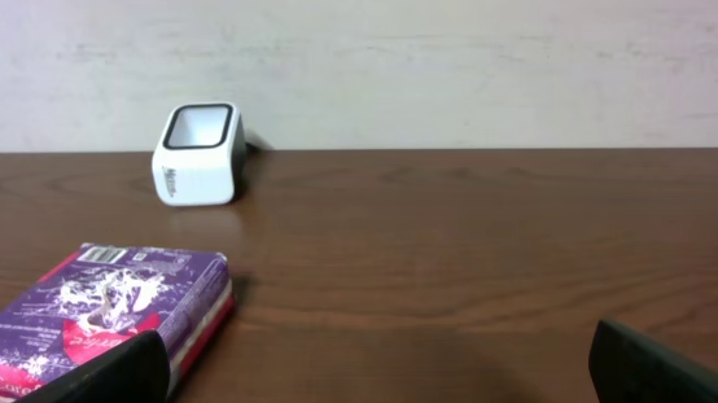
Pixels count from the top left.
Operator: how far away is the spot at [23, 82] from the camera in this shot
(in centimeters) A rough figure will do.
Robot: 61 centimeters
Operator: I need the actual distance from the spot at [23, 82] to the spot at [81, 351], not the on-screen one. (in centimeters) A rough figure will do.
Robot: 55 centimeters
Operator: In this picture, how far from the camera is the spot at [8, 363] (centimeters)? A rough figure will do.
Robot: 24 centimeters
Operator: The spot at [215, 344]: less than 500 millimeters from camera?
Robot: yep
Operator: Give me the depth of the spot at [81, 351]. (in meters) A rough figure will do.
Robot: 0.24 meters
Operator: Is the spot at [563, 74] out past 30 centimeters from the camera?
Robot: yep
